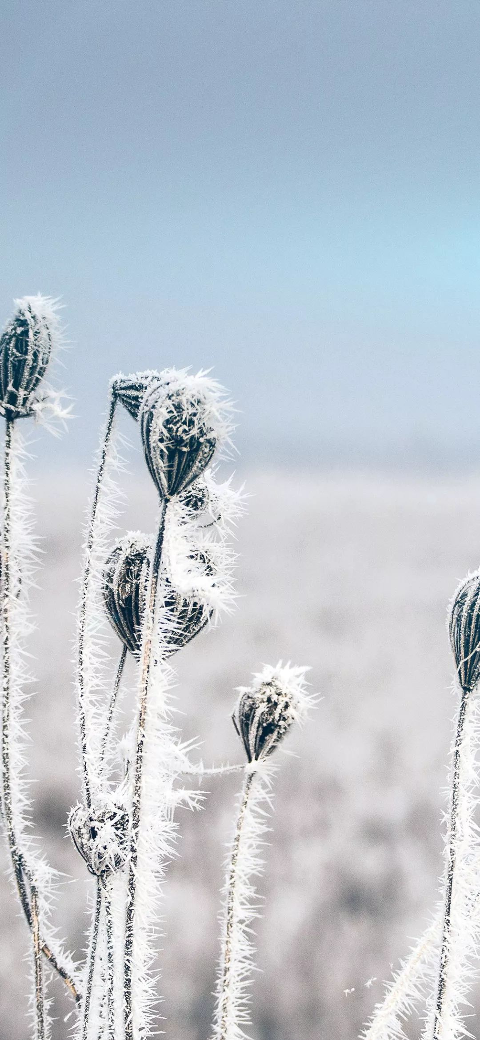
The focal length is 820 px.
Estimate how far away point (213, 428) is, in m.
0.244
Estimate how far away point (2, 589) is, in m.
0.287
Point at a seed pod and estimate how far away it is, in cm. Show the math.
Position in the image: (134, 599)
Edges: (108, 557), (187, 642)
Size in pixels = sqrt((187 - 108)**2 + (642 - 557)**2) = 116 px
Real size ~ 4.2 cm
Distance = focal length * real size / size in pixels = 820 * 4.2 / 116 = 29.7 cm
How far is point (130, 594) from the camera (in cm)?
30.0
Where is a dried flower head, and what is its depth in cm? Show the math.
Position in the image: (181, 428)
Edges: (167, 499), (191, 375)
Size in pixels = sqrt((191 - 167)**2 + (499 - 375)**2) = 126 px
Real size ~ 3.7 cm
Distance = focal length * real size / size in pixels = 820 * 3.7 / 126 = 24.1 cm
